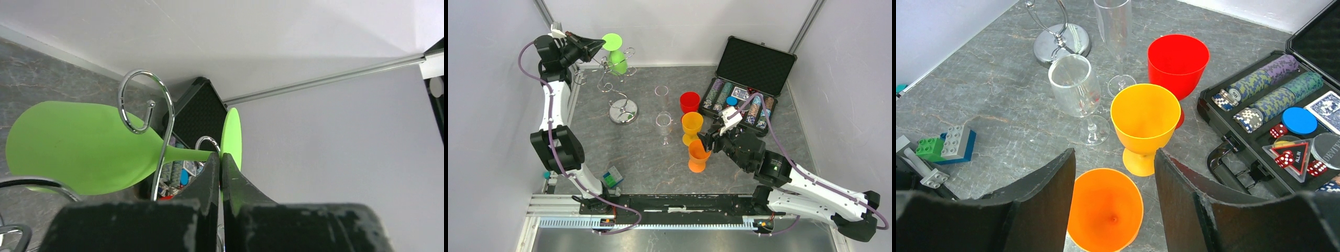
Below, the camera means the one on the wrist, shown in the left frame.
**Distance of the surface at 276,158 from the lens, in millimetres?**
995 millimetres

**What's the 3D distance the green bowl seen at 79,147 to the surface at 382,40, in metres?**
0.832 metres

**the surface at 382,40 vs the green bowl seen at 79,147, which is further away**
the surface at 382,40

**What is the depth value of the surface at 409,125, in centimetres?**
84.8 centimetres

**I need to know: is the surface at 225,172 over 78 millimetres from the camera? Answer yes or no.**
yes

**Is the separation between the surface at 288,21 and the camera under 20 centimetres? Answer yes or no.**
no

